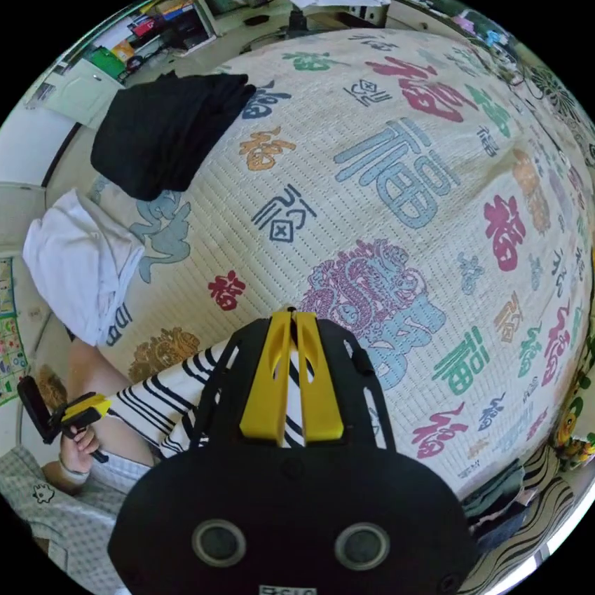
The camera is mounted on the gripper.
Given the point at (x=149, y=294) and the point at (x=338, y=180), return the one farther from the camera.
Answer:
the point at (x=149, y=294)
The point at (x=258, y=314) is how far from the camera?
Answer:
Approximately 9.1 inches.
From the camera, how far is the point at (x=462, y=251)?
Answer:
Close to 8.2 inches.
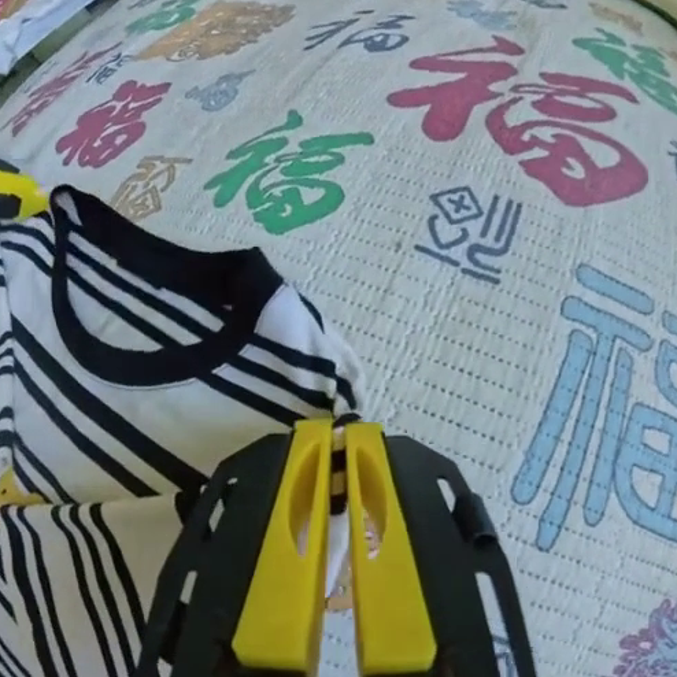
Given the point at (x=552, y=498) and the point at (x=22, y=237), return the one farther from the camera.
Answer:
the point at (x=22, y=237)
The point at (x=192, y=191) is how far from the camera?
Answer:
Approximately 10.4 inches.
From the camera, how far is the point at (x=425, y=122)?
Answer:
Close to 10.3 inches.
